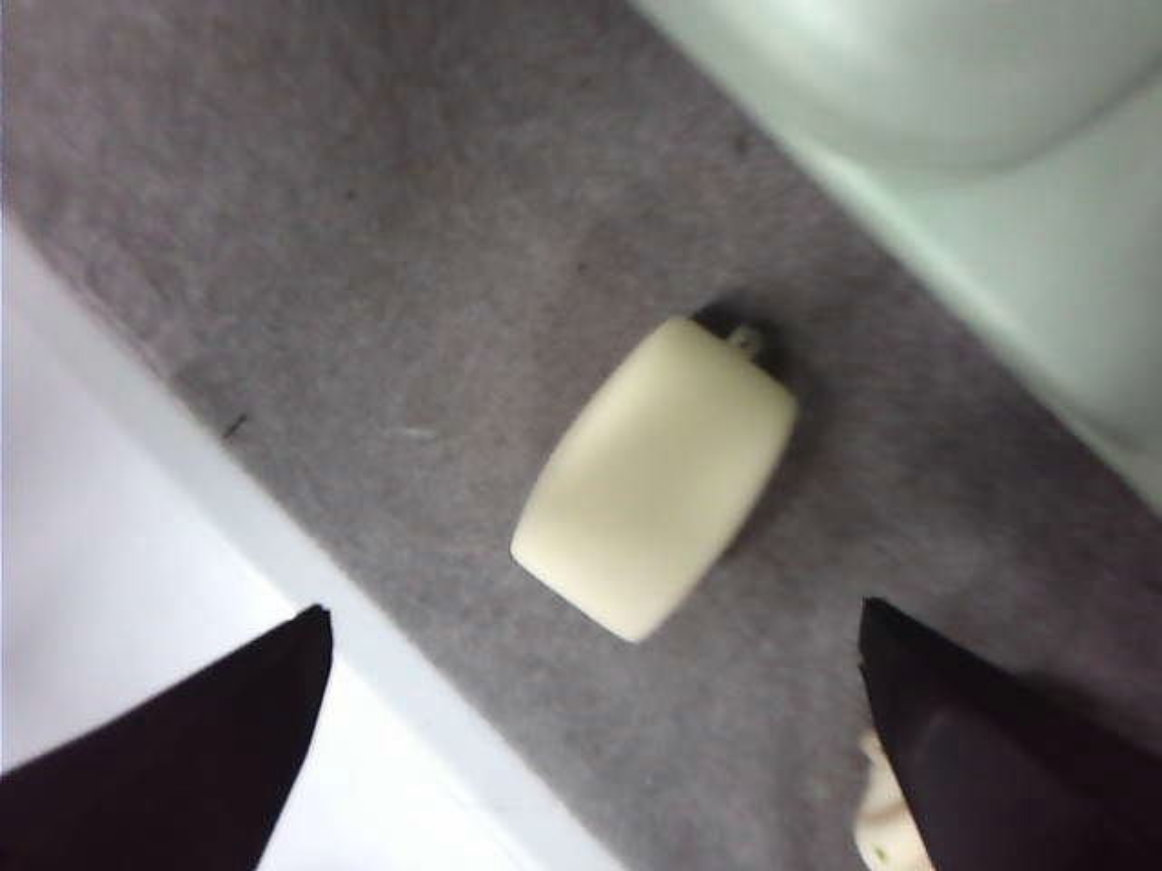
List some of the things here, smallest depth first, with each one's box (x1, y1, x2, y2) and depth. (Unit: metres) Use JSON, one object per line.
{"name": "cream plastic object", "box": [512, 318, 795, 641], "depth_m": 0.143}
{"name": "cream plastic object", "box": [853, 733, 933, 871], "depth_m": 0.175}

